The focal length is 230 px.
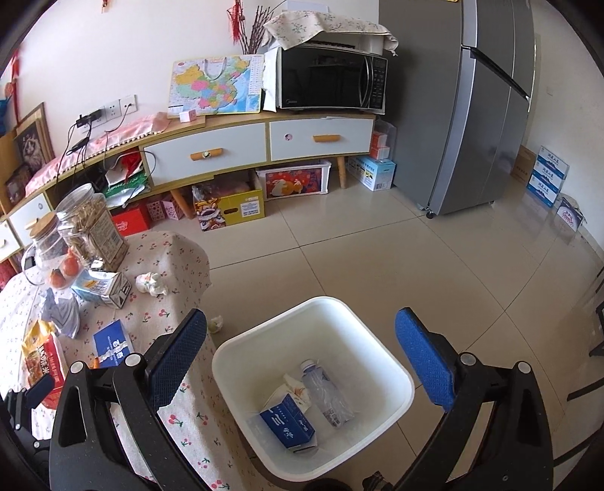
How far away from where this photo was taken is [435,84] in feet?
2.22

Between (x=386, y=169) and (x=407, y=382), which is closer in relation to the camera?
(x=407, y=382)

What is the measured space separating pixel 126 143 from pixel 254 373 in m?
0.87

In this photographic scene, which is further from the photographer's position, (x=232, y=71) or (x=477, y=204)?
(x=477, y=204)

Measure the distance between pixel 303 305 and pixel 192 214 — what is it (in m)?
0.81

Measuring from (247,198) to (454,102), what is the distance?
3.047 ft

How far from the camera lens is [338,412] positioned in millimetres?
403

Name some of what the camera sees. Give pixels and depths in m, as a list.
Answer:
- white bin [234, 362]: 0.314 m

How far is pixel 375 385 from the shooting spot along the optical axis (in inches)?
13.15

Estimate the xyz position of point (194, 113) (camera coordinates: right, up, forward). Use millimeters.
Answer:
(-428, 526, 743)

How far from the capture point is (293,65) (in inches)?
24.58

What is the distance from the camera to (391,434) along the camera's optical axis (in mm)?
385

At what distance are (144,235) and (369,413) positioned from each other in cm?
57.2

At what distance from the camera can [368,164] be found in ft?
3.71

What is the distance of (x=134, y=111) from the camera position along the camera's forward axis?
72.7 centimetres

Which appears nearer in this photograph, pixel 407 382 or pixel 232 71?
pixel 407 382

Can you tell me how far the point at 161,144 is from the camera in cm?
67.4

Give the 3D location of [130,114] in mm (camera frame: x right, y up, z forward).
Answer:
(-796, 612, 722)
